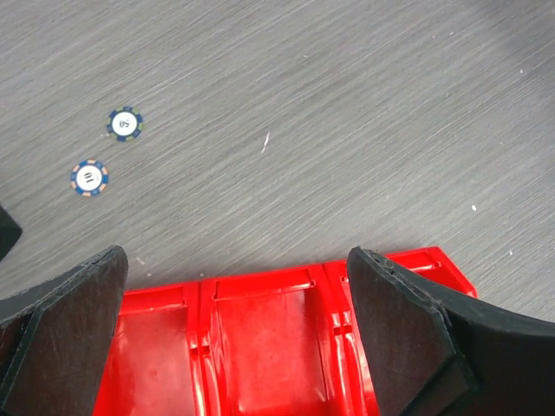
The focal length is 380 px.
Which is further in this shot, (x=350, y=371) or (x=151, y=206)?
(x=151, y=206)

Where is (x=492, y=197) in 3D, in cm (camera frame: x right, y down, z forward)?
(23.7, -1.2, 43.3)

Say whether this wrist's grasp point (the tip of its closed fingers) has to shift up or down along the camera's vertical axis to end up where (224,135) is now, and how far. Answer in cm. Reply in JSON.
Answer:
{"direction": "up", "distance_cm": 9.9}

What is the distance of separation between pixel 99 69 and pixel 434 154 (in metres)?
0.393

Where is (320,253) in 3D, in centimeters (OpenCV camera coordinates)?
(4.5, 4.9, 40.8)

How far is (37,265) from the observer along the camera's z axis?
381 mm

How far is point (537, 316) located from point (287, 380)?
10.90 inches

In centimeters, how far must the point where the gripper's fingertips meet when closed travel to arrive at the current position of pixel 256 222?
25.8

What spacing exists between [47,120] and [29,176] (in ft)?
0.215

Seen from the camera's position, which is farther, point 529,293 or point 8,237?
point 529,293

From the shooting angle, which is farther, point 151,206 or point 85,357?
point 151,206

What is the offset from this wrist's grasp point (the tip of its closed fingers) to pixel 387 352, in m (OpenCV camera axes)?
(0.047, 0.024, -0.036)

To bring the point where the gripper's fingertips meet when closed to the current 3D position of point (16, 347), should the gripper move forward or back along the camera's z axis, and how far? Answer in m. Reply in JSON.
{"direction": "back", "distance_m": 0.078}

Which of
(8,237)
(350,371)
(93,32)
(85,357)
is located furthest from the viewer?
(93,32)

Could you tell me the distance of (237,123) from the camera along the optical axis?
419 mm

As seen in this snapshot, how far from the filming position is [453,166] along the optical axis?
43.3cm

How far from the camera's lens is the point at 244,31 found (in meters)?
0.433

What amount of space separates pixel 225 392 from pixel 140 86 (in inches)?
13.19

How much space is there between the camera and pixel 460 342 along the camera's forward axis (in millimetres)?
77

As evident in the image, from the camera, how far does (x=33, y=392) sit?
0.077 meters

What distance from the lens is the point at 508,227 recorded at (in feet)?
1.410

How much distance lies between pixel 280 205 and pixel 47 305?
334 millimetres

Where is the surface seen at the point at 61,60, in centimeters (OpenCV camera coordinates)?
(-24.9, -17.0, 41.1)

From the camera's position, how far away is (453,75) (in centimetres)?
44.8

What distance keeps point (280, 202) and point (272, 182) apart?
0.078 ft

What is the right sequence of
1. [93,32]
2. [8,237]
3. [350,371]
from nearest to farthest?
[350,371], [8,237], [93,32]

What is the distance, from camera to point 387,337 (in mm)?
113
